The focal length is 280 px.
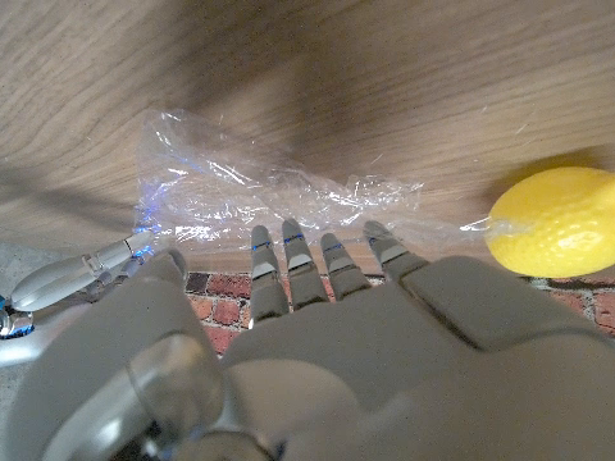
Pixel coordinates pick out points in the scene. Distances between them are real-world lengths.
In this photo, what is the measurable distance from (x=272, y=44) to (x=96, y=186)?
230mm

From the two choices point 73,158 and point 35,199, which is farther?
point 35,199

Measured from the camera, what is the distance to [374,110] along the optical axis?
14.4cm

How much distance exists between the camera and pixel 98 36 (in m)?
0.104

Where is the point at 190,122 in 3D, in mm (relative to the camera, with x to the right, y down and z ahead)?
(-64, -54, 147)

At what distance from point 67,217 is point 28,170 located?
160 millimetres

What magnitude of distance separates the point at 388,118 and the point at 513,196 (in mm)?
98

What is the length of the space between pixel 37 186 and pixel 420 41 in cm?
33.9

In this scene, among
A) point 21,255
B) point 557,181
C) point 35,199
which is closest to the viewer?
point 557,181

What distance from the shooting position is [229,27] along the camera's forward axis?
0.103 metres

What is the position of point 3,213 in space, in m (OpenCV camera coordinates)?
(-0.437, -0.023, 0.351)

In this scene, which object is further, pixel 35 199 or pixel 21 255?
pixel 21 255

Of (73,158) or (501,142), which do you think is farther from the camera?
(73,158)

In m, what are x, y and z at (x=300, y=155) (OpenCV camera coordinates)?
(-0.006, -0.043, 0.180)

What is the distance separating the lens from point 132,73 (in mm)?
121

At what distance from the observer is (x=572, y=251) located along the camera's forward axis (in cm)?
17.1

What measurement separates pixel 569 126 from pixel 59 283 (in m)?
0.352

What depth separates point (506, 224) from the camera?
0.624 feet

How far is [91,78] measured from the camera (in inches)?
4.88

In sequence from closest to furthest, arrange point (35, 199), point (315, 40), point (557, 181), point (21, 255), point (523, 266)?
point (315, 40) < point (557, 181) < point (523, 266) < point (35, 199) < point (21, 255)

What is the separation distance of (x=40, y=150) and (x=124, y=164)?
6.0 centimetres

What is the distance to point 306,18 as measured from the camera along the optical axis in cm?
10.0

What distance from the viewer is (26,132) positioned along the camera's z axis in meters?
0.166
